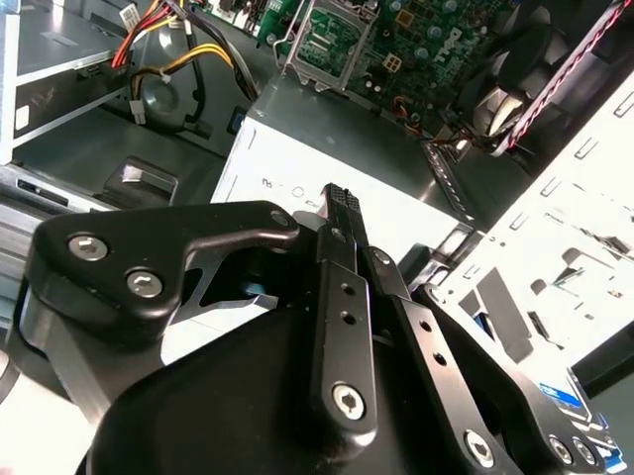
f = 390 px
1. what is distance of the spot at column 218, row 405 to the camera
62 mm
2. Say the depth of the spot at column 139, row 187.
218 mm
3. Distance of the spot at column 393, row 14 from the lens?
282 mm
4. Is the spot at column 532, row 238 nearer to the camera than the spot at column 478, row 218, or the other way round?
the spot at column 478, row 218
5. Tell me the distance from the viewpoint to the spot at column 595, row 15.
179 mm
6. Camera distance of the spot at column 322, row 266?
100 mm
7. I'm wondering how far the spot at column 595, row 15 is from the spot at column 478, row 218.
111 mm
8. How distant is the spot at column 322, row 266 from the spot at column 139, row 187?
159 mm
